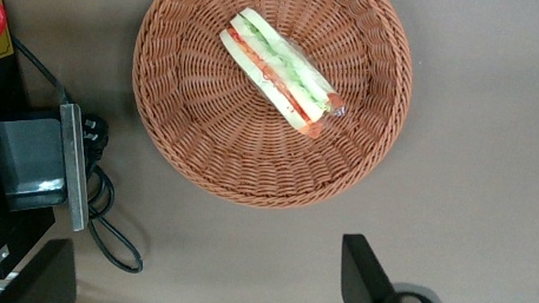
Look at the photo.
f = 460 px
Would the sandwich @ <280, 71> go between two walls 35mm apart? No
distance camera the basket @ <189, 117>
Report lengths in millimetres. 539mm or so.
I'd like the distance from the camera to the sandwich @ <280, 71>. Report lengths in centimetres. 43.8cm.
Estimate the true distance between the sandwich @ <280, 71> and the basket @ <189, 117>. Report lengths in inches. Close to 6.1in.
